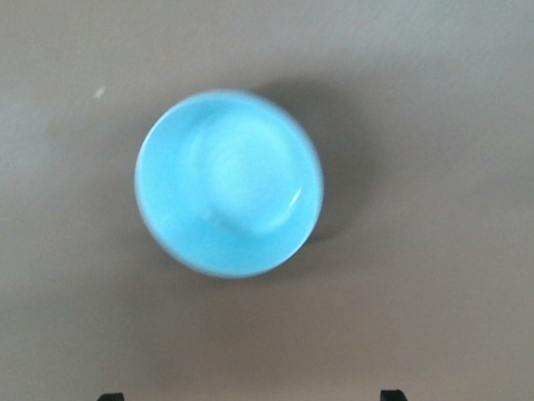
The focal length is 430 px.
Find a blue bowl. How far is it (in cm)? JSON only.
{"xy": [230, 184], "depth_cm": 32.0}
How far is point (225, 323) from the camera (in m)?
0.365
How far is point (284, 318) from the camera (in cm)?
35.6
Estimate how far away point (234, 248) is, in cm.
32.6
